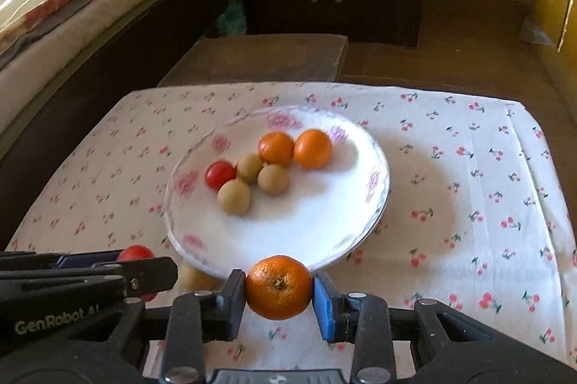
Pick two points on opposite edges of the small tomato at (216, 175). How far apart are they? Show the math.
True span ≈ 2.9 cm
Opposite edges: (205, 183), (232, 164)
Span in pixels = √((232 − 205)² + (183 − 164)²) = 33 px
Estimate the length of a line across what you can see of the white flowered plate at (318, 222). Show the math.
True span ≈ 18.0 cm
Opposite edges: (164, 199), (390, 181)
Span in pixels = √((390 − 164)² + (199 − 181)²) = 227 px
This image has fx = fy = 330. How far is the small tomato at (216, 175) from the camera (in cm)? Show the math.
Distance from the camera = focal length × true span / span in pixels = 330 × 2.9 / 33 = 29.0 cm
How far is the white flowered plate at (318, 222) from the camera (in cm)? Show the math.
Distance from the camera = focal length × true span / span in pixels = 330 × 18.0 / 227 = 26.2 cm
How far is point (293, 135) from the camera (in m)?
0.309
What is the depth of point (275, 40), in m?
0.477
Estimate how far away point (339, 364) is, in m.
0.194
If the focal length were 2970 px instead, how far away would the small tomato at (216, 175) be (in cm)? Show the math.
Distance from the camera = focal length × true span / span in pixels = 2970 × 2.9 / 33 = 261.0 cm
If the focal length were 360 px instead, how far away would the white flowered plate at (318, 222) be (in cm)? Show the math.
Distance from the camera = focal length × true span / span in pixels = 360 × 18.0 / 227 = 28.5 cm
